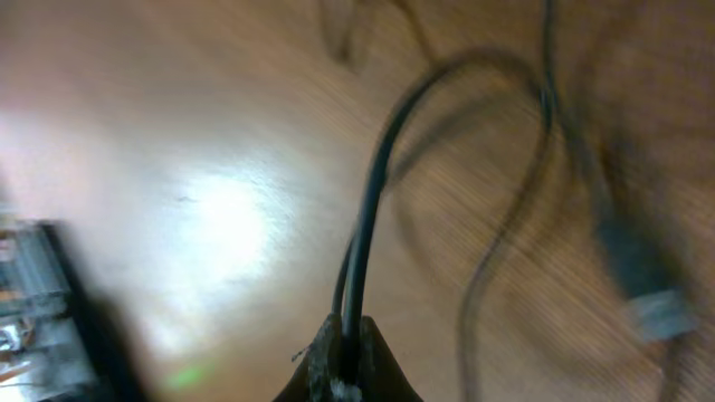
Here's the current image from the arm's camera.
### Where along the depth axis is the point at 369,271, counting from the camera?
Approximately 186mm.

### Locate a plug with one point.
654,313

